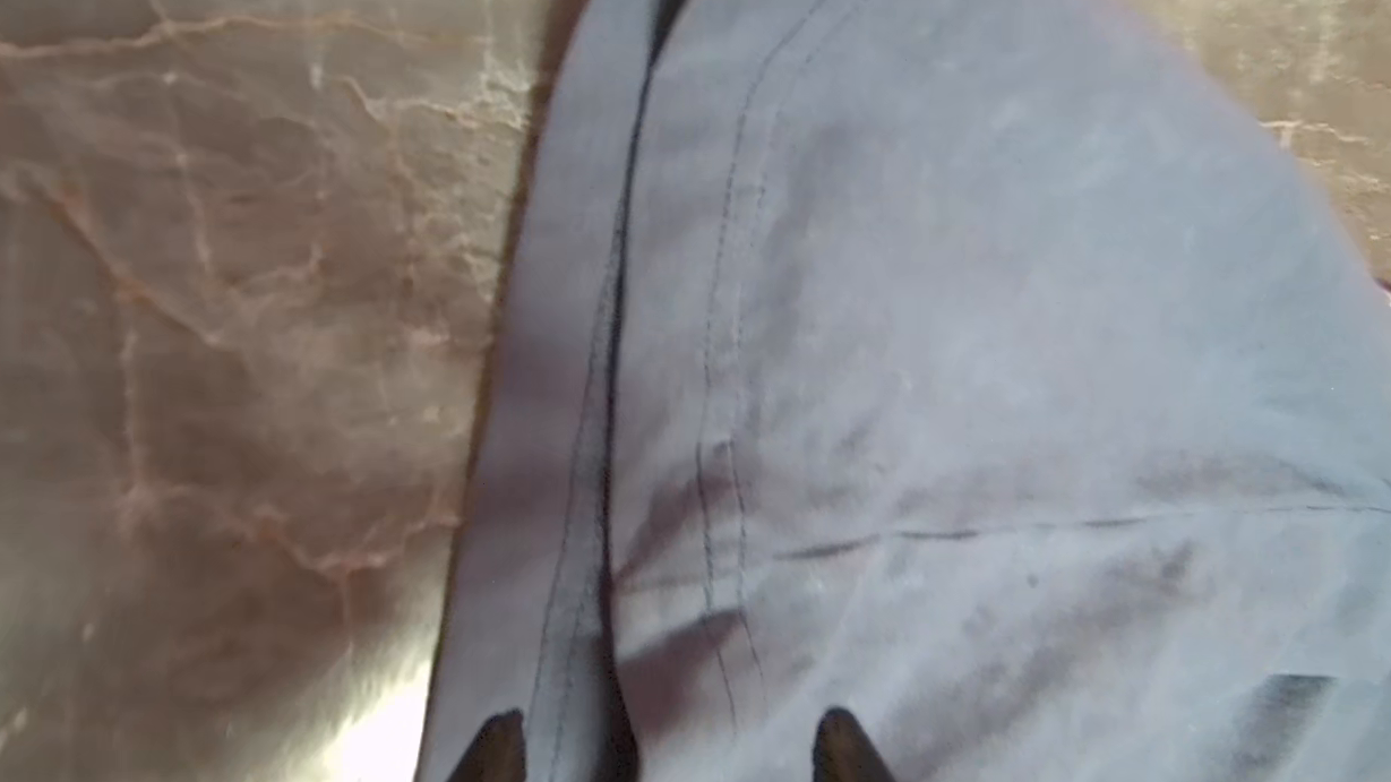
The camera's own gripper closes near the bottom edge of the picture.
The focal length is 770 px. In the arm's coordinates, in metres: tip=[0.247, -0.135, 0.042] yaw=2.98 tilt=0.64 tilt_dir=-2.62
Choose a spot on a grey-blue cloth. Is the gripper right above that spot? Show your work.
Grey-blue cloth: at (981, 430)
Going straight down, the gripper lands at: (553, 640)
Error right in the picture ≈ 0.081 m
Error up in the picture ≈ 0.026 m
Picture right, in the arm's axes = (cos(yaw), sin(yaw)) = (cos(2.98), sin(2.98)) = (-0.987, 0.161)
Picture up, in the arm's axes = (-sin(yaw), cos(yaw)) = (-0.161, -0.987)
Move = error right × picture right + error up × picture up = 0.081 × (-0.987, 0.161) + 0.026 × (-0.161, -0.987) = (-0.084, -0.013) m
New position = tip + move = (0.247, -0.135) + (-0.084, -0.013) = (0.163, -0.148) m
Length of the move = √((-0.084)² + (-0.013)²) = 0.085 m
Lined up (within 0.02 m)? 0.085 ≥ 0.02, so no
